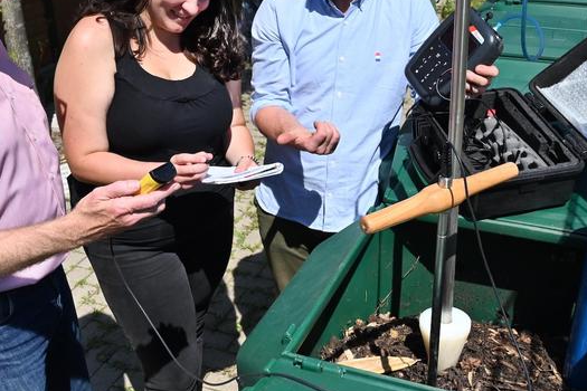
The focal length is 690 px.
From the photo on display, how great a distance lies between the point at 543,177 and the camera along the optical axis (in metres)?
1.97

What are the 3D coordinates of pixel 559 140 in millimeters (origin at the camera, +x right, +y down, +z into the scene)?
(824, -171, 2102)

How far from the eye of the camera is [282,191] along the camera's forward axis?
2651 mm

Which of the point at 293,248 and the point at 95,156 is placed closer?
the point at 95,156

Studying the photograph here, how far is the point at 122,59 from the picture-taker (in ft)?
6.95

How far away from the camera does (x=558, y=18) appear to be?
4135 millimetres

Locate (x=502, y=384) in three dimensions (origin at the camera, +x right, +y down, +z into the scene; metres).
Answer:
(0.56, 0.51, 1.87)

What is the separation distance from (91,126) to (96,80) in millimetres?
137

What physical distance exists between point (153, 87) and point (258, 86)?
0.48 m

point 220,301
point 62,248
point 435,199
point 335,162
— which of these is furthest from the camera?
point 220,301

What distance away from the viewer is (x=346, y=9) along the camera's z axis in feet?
8.04

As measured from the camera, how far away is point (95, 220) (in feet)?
5.66

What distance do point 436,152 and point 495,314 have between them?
1.76ft

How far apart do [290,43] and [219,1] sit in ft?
0.93

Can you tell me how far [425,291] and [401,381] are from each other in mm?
705

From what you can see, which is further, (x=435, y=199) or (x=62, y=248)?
(x=62, y=248)

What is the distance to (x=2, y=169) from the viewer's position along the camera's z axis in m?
1.79

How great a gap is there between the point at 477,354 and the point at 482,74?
2.65 feet

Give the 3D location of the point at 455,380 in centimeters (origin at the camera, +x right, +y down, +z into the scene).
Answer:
(44, 50, 189)

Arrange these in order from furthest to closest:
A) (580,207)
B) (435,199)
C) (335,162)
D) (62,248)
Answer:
(335,162) > (580,207) > (62,248) > (435,199)

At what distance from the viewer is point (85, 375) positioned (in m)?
2.53

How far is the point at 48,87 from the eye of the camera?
264 inches
